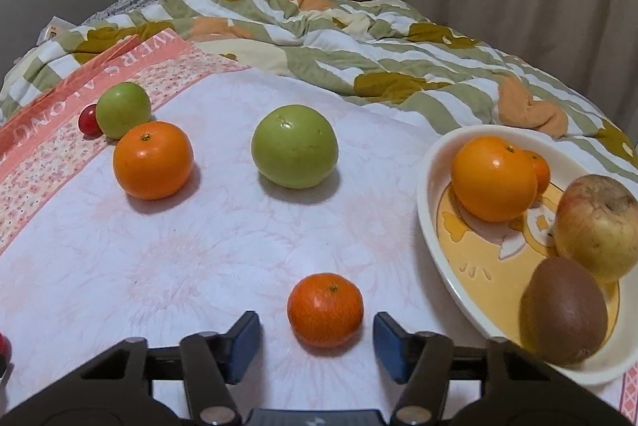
If this picture were rotated 180 degrees, would the kiwi end up to the right or left of the small mandarin at <326, 316>?
[1] right
[2] left
2
To push the kiwi off the farther of the photo's left and right edges, which side of it do I poke, right or left?
[1] left
[2] right
2
If a card slides sideways across the lens and the small mandarin at <326, 316> is still visible after the yellowish apple is hidden, which side did the card come from, left or right?
[1] left
[2] right
2
With +z pointing forward from the camera, does the kiwi have the lesser z coordinate compared with the small tomato at <88, 119>?
[1] no
[2] yes
2
Suppose someone pokes the yellowish apple so it slides left in the picture; does it go toward the centre or away from the centre of the frame?
[1] toward the centre
[2] away from the centre
1
Is the sign of range_to(the yellowish apple) minus range_to(the small tomato at <88, 119>) negative or positive?
[1] negative
[2] positive
1
